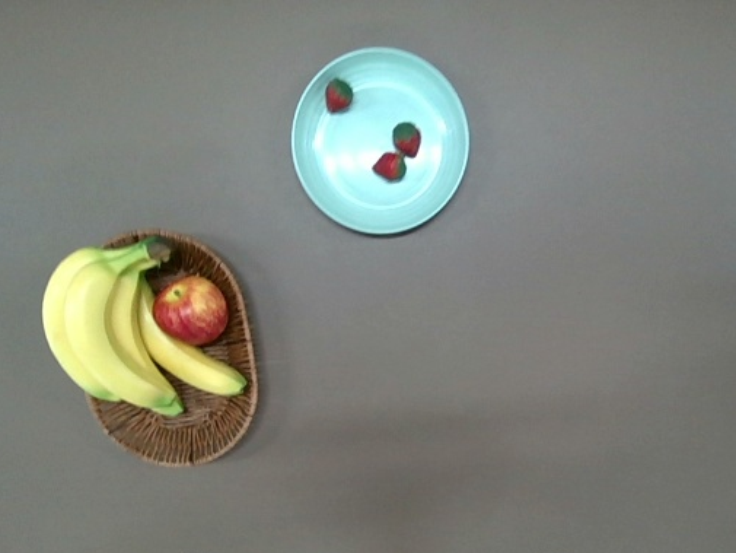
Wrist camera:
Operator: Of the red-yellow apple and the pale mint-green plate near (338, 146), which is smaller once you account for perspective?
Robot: red-yellow apple
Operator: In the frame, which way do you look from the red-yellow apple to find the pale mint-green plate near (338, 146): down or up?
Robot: up
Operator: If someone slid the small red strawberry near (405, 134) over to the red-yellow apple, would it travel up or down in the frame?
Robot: down
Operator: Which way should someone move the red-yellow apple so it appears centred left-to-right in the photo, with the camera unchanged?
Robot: right
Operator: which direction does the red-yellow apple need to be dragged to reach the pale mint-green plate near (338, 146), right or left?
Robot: right
